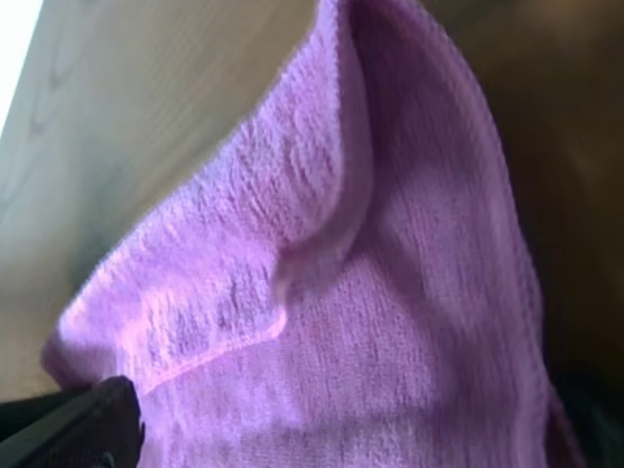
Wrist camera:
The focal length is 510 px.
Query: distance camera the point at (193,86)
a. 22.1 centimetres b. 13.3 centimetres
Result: a. 22.1 centimetres
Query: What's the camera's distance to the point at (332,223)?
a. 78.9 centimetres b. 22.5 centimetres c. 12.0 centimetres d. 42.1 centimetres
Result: c. 12.0 centimetres
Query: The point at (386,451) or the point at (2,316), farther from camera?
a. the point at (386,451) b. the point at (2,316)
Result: b. the point at (2,316)
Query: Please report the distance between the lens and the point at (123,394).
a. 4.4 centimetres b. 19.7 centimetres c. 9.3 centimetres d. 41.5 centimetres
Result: c. 9.3 centimetres
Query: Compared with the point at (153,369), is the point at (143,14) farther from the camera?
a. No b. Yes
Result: b. Yes
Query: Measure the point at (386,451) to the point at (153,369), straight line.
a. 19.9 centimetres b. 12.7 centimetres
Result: b. 12.7 centimetres
